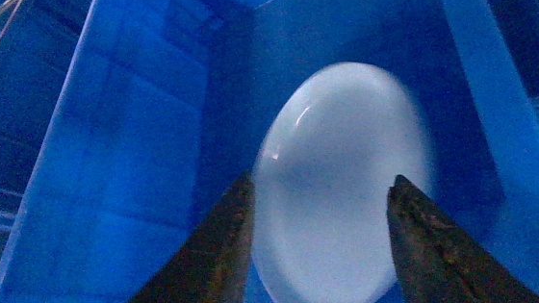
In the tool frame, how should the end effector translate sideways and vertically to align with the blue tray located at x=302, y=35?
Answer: right: 0.5 cm, down: 8.9 cm
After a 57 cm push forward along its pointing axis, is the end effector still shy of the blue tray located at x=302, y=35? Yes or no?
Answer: no
